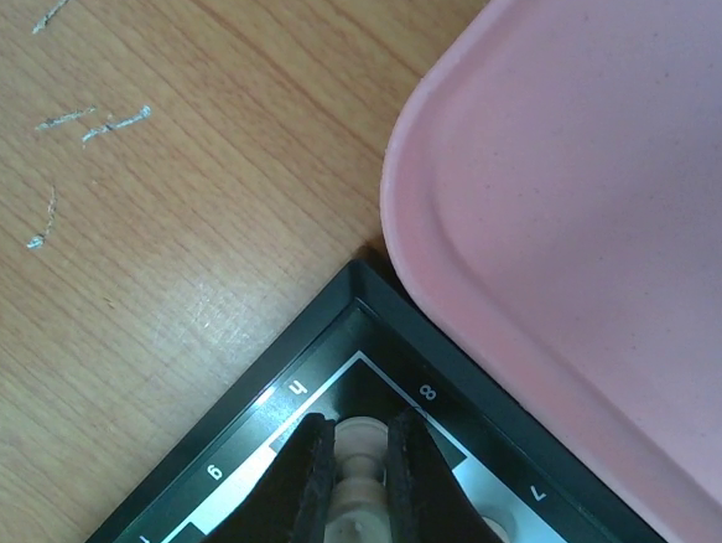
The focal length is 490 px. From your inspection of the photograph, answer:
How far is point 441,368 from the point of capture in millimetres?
100

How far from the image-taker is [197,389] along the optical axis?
0.131 metres

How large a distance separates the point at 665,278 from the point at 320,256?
0.075 meters

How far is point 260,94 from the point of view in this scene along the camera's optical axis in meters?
0.110

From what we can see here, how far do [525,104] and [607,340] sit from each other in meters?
0.054

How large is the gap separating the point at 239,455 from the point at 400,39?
0.100 m

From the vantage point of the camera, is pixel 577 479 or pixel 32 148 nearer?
pixel 577 479

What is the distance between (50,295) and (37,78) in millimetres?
56

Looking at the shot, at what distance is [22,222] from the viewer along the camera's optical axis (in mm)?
128

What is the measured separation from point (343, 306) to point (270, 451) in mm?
39

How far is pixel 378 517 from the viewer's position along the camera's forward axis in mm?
77

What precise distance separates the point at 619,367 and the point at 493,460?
35 mm

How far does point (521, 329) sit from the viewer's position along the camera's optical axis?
0.352 ft

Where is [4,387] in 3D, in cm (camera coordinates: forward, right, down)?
(14.2, -10.6, 3.4)

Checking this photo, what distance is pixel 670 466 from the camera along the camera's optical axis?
10.9 cm

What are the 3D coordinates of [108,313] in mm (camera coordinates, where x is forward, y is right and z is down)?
(130, -68, 11)

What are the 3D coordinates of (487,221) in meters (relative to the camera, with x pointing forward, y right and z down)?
(0.105, 0.027, -0.011)

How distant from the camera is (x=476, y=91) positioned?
3.83 inches

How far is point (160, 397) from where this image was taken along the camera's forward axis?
0.437 feet

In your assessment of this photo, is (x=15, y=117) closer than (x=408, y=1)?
No
